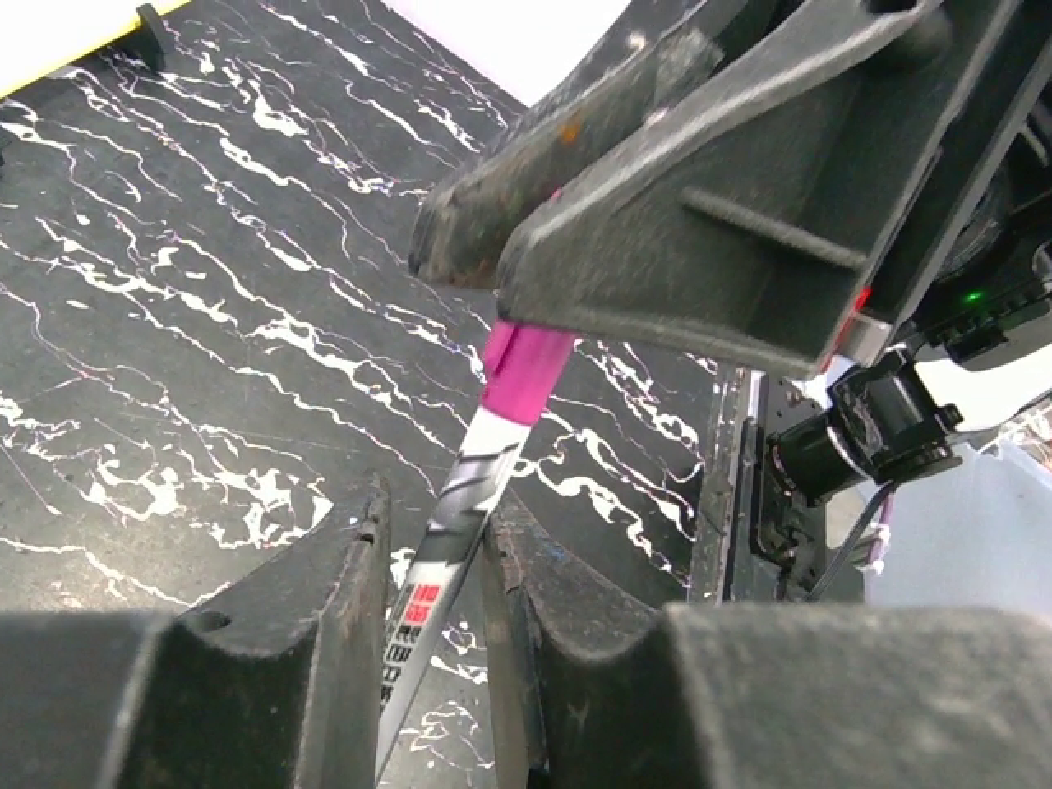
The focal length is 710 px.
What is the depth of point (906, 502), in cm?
65.9
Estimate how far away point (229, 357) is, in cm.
40.2
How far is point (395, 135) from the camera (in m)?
0.57
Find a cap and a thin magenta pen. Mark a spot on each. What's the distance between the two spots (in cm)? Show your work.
Cap: pixel (526, 367), depth ≈ 11.7 cm
Thin magenta pen: pixel (459, 512), depth ≈ 12.9 cm
Difference in the image plane ≈ 2.8 cm
Depth difference = 12.9 − 11.7 = 1.2 cm
Straight-line distance = √(difference in the image plane² + depth difference²) = √(2.8² + 1.2²) = 3.0 cm
